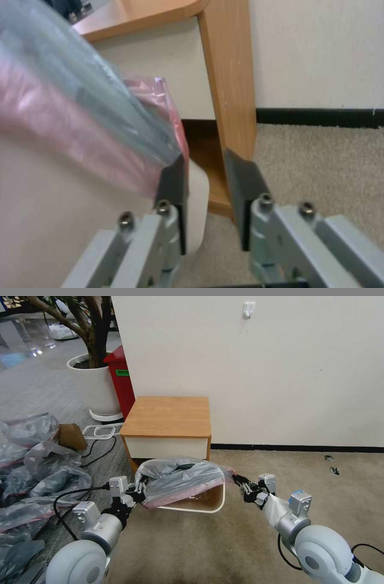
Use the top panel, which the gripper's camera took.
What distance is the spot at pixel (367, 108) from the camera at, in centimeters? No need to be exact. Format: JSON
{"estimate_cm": 64}
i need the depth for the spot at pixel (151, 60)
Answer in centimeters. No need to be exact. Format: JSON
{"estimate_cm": 38}
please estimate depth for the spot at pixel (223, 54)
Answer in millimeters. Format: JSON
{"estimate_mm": 383}
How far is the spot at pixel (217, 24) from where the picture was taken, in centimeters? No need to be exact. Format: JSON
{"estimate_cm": 35}
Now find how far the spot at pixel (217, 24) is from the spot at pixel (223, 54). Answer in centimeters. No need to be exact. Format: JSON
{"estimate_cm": 5}
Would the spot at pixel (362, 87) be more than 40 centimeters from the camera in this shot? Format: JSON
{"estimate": true}
